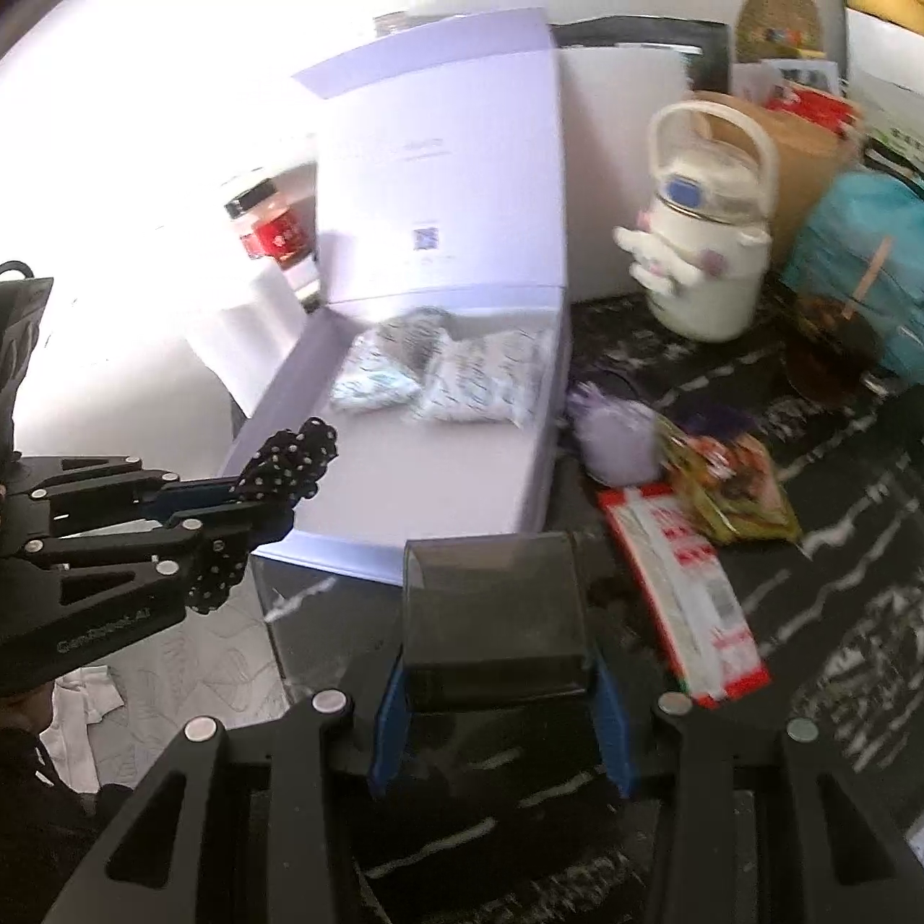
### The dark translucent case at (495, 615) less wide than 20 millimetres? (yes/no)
no

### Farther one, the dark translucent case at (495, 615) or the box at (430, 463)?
box

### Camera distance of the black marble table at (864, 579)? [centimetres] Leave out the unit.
21.7

